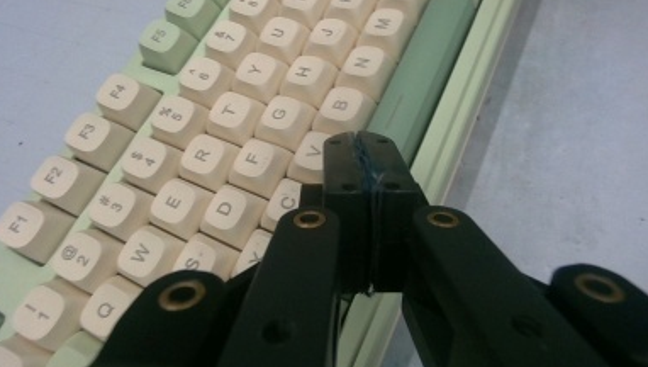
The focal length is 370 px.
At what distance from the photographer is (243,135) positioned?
13.2 cm

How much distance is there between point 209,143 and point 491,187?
0.330 feet

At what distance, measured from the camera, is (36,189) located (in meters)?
0.130

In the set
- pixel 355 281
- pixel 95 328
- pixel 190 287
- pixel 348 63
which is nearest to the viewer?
pixel 190 287

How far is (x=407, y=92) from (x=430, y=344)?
0.079 meters

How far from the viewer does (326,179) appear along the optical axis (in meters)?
0.089

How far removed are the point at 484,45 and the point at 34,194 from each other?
216 mm

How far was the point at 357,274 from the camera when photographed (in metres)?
0.087

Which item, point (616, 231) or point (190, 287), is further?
point (616, 231)

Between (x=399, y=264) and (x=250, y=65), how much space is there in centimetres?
9.5

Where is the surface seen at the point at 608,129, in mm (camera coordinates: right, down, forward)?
(101, -19, 127)

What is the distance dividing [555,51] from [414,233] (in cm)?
12.0

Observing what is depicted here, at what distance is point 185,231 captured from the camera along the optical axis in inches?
4.76

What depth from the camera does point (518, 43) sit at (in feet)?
0.498

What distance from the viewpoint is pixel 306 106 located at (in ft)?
0.423

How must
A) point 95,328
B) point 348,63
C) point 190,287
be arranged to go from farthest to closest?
point 348,63
point 95,328
point 190,287

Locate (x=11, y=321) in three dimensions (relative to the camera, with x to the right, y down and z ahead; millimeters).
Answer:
(-102, 45, 122)

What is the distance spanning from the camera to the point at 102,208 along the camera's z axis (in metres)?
0.125

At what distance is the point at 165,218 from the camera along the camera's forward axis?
121 mm

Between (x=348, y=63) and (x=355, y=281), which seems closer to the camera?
(x=355, y=281)

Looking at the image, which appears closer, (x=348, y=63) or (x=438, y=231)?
(x=438, y=231)

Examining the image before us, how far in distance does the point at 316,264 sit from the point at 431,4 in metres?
0.115

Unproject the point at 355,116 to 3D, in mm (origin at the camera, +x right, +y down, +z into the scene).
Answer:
(10, -22, 121)
